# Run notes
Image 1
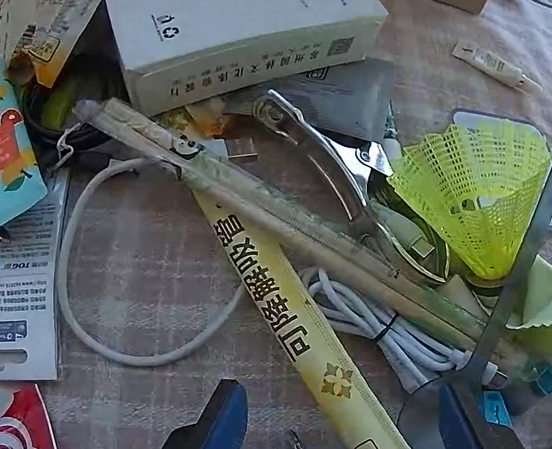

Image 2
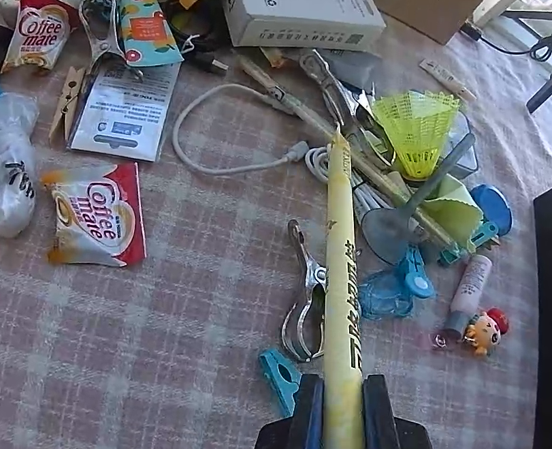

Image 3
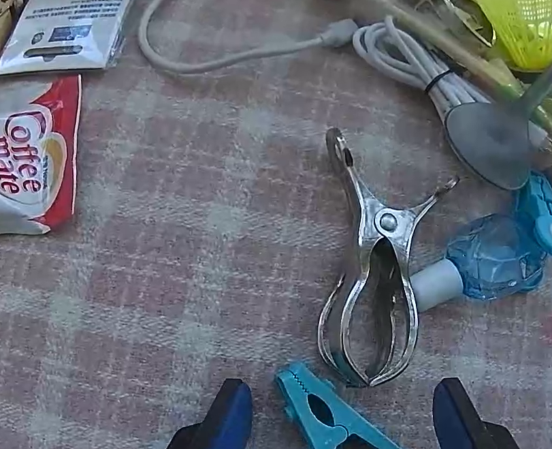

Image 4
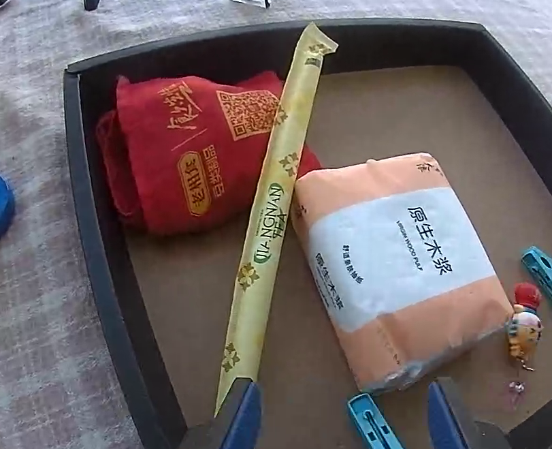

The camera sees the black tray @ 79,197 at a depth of 18.9cm.
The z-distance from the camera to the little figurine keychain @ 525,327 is 21.2cm.
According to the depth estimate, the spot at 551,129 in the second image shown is 46.2cm from the camera.
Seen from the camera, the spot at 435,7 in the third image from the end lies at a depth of 39.1cm.
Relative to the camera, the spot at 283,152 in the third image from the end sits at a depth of 28.6cm.
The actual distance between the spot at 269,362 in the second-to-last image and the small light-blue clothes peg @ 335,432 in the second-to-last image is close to 3.0cm.
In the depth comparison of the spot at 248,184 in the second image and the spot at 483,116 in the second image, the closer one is the spot at 248,184 in the second image.
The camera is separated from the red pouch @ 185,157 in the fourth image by 21.3cm.
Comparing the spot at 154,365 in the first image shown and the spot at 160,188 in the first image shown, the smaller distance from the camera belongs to the spot at 154,365 in the first image shown.
